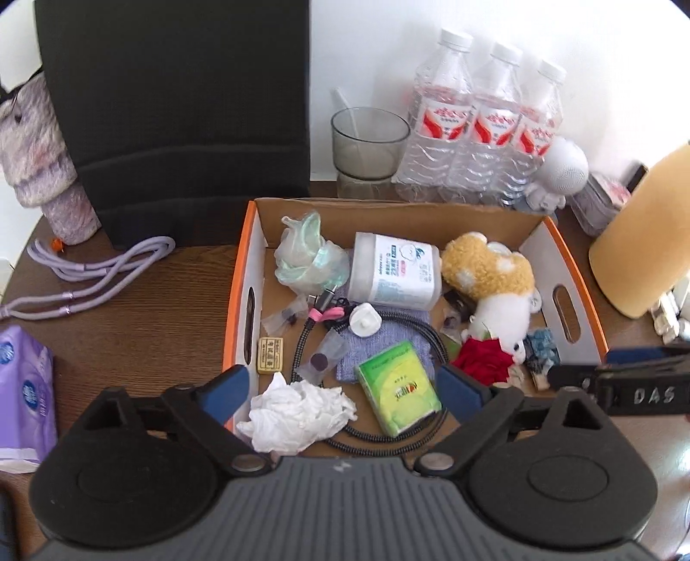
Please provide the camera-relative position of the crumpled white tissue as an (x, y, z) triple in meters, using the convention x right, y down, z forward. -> -0.032, 0.086, 0.214
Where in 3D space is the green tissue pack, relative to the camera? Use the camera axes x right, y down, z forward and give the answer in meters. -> 0.043, 0.076, 0.243
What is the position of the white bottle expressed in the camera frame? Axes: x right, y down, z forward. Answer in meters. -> 0.046, -0.018, 0.284
